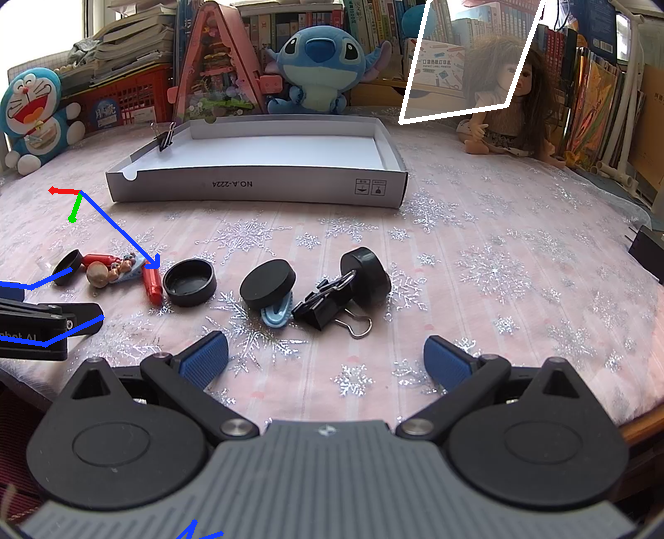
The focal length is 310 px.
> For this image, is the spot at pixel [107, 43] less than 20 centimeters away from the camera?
No
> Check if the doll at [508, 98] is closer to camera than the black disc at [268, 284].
No
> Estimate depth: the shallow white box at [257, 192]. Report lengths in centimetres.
26.4
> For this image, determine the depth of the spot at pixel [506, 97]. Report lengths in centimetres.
42.2
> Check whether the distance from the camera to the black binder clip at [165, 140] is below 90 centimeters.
Yes
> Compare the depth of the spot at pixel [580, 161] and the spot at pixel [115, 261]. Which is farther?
spot at pixel [580, 161]
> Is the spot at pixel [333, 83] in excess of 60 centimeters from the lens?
No
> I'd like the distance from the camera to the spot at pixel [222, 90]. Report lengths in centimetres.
46.0
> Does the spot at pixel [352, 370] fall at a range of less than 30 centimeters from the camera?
Yes
